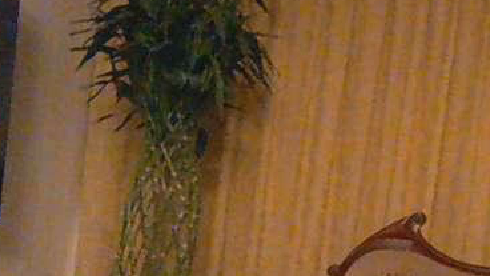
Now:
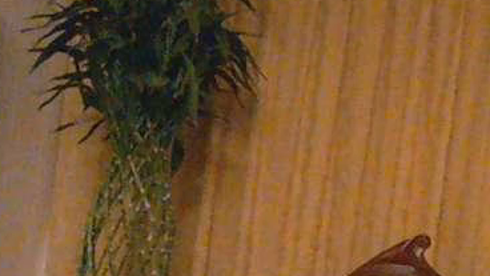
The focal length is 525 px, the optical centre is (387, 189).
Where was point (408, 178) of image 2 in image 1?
[406, 162]
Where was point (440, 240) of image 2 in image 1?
[434, 217]
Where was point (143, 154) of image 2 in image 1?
[174, 141]
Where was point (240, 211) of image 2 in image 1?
[254, 192]
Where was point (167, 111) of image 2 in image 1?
[195, 103]
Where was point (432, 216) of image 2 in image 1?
[427, 196]
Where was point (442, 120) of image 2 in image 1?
[437, 110]
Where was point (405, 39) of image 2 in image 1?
[404, 36]
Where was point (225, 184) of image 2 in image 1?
[241, 168]
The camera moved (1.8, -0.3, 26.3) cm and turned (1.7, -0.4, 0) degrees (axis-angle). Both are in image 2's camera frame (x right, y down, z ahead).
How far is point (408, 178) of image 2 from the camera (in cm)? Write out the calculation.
Match in image 1: (406, 162)
Lens distortion: small
With the camera's turn undone = (406, 162) rotated by (-1.7, 0.4, 0) degrees = (410, 178)
Disparity in x = 410 - 408 = 2 px, too small to triangulate
Depth by eye ≈ 241.1 cm
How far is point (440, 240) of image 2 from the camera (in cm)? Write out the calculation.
Match in image 1: (434, 217)
Lens distortion: small
With the camera's turn undone = (434, 217) rotated by (-1.7, 0.4, 0) degrees = (438, 233)
Disparity in y = 233 - 240 = -7 px, too small to triangulate
Depth by eye ≈ 238.8 cm
